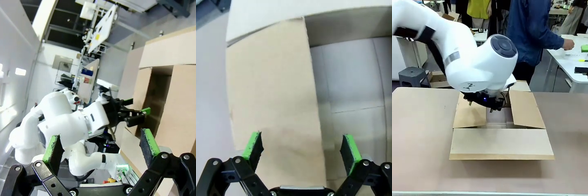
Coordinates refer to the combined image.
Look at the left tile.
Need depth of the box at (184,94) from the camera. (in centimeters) 33.3 centimeters
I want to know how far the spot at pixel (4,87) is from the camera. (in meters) 2.790 meters
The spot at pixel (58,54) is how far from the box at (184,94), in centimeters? 573.6 centimeters
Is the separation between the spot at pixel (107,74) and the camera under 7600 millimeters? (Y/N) Y
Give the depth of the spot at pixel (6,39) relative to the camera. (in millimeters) 2331 millimeters
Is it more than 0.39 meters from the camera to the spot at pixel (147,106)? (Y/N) Y
